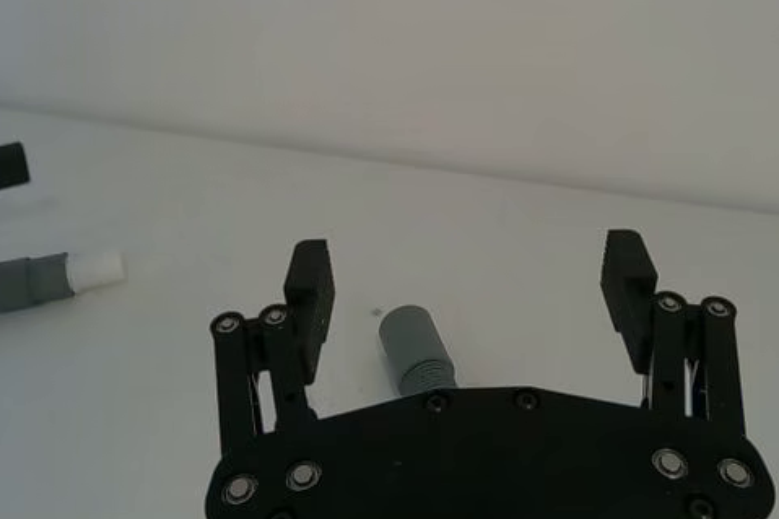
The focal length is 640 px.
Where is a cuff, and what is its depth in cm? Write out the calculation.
Location: (412, 348)
Endpoints: (385, 357), (442, 342)
Size in the image = √((442 − 385)² + (357 − 342)²) = 59 px
Actual size ≈ 2.5 cm
Distance = focal length × actual size ÷ size in the image = 640 × 2.5 ÷ 59 = 27.1 cm
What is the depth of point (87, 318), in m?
0.321
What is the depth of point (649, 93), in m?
0.377
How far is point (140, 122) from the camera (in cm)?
49.2
